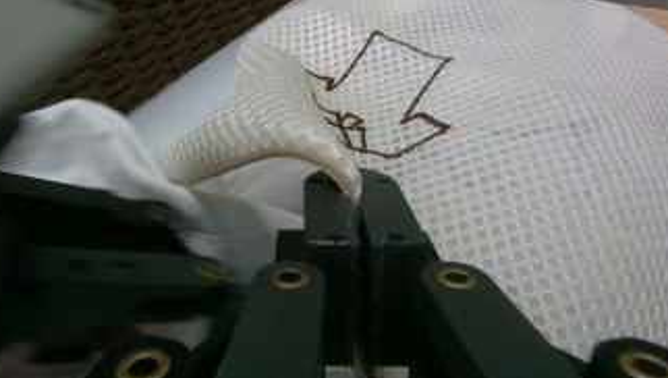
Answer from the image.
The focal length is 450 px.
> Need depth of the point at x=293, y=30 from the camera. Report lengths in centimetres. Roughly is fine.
Somewhere near 19cm.
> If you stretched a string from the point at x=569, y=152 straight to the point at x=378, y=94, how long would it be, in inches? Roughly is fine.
I'd say 3in.
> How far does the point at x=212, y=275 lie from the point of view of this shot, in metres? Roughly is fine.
Maybe 0.10m.
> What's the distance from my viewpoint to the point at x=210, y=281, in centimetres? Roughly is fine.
Looks like 9cm.
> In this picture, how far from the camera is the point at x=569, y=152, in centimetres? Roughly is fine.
That's 15cm.
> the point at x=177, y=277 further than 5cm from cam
yes
